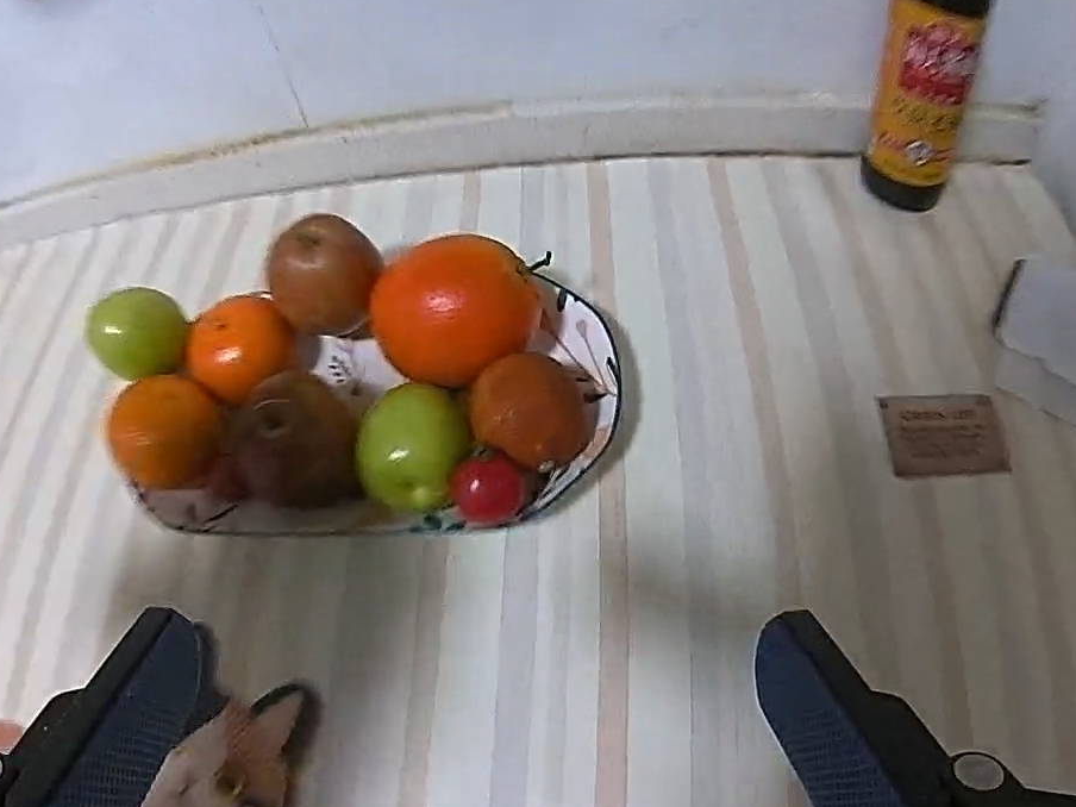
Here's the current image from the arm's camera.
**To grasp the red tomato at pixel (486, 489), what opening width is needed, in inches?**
Roughly 1.3in.

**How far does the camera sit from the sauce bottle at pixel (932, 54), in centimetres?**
Depth: 31.6cm.

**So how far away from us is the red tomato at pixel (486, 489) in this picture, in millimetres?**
Roughly 306mm.

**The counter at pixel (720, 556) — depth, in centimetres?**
32.0cm from the camera.

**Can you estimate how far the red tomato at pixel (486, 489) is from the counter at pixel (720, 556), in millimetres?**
Around 112mm, point to point.

